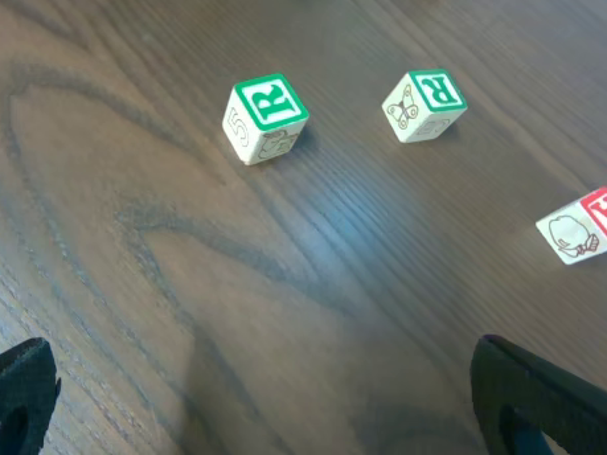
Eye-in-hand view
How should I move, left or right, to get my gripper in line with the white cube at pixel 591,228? Right.
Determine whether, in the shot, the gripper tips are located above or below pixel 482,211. Below.
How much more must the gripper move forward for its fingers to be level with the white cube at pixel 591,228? ~13.6 centimeters.
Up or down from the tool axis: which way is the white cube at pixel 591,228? Down.
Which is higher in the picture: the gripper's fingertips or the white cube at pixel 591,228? The white cube at pixel 591,228.
